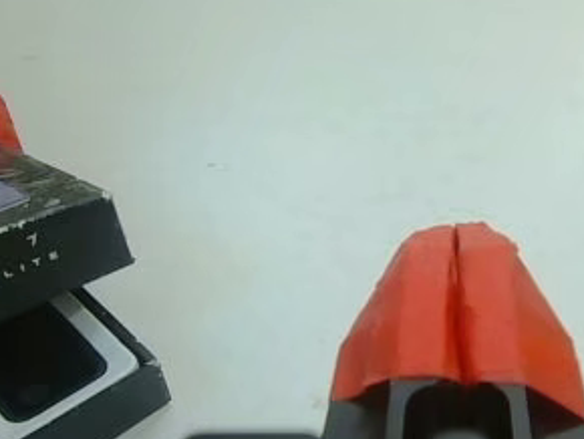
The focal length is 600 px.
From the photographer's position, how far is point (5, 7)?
48.0 centimetres

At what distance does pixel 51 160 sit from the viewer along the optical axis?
331mm

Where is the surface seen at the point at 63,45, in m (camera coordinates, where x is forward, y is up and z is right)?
(0.432, 0.104, -0.134)

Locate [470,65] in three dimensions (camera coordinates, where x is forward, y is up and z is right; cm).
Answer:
(42.1, 10.9, 12.4)

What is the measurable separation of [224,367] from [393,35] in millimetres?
316

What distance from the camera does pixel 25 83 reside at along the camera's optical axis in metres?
0.39

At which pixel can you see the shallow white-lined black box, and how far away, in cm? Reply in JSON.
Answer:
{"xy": [71, 427], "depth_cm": 19.0}

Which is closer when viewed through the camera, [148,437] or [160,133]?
[148,437]

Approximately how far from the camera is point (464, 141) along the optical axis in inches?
13.43

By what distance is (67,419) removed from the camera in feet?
0.61

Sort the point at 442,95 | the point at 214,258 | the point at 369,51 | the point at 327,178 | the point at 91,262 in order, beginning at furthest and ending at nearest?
the point at 369,51 > the point at 442,95 > the point at 327,178 > the point at 214,258 > the point at 91,262

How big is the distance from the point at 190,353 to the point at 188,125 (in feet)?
0.53

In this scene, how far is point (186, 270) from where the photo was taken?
0.870 feet

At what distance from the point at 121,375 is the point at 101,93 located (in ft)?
0.74

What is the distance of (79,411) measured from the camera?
0.19 metres

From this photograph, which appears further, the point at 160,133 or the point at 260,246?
the point at 160,133

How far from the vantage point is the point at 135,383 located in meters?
0.20

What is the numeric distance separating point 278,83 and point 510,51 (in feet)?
0.58
